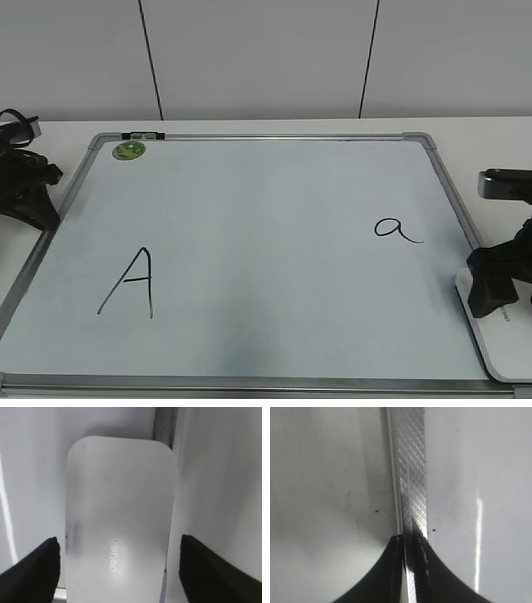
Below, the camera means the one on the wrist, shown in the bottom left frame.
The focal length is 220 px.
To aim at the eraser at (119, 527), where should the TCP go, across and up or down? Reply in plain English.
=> To line the gripper up with the eraser at (119, 527), it should move 1mm right and 4mm up.
